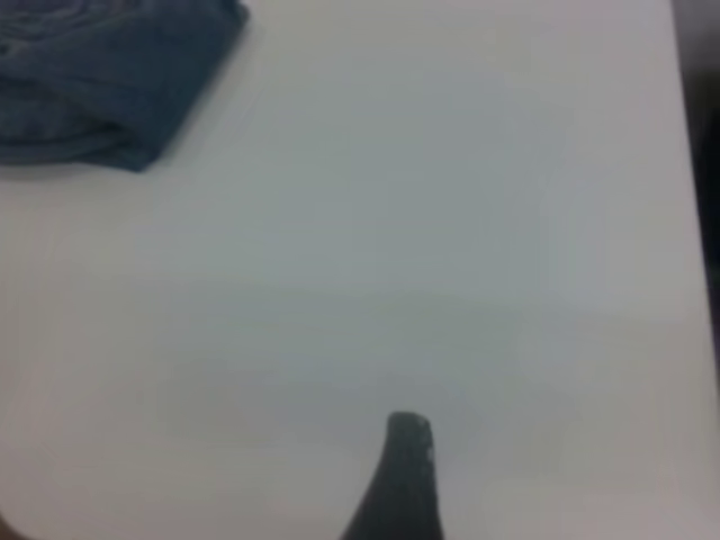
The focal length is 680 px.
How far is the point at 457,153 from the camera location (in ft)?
1.739

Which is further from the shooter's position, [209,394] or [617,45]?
[617,45]

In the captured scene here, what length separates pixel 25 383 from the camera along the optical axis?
1.414 feet

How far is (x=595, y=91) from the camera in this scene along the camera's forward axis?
565mm

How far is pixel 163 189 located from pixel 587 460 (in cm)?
34.6

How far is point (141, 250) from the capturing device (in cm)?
48.4

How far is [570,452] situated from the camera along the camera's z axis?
0.402 meters

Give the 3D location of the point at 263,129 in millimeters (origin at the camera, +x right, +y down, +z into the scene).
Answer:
(-72, -117, 547)

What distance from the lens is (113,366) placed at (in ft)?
1.429

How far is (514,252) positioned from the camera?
1.572ft

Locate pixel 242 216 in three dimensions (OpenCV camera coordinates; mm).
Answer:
(-81, -43, 499)

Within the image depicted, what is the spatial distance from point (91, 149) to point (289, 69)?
0.177 meters

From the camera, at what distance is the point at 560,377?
0.427 m

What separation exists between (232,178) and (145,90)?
97mm

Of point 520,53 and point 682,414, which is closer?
point 682,414

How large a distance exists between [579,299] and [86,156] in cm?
37.8

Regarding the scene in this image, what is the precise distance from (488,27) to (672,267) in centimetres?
27.5

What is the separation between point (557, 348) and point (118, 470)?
277 millimetres

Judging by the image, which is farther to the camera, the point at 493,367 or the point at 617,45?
the point at 617,45

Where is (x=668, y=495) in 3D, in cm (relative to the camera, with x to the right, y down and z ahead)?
(17.7, 12.4, 38.9)

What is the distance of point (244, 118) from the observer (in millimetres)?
555
